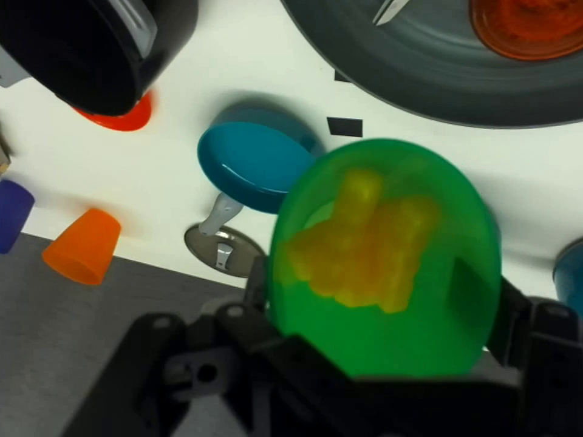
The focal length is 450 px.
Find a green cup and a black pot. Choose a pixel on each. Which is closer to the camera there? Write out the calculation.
Green cup: at (450, 314), depth ≈ 15.1 cm
Black pot: at (95, 47), depth ≈ 30.4 cm
Comparison: 15.1 < 30.4
Answer: green cup
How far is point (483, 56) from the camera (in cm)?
26.3
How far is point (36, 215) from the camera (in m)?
0.716
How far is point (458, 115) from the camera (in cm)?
27.2
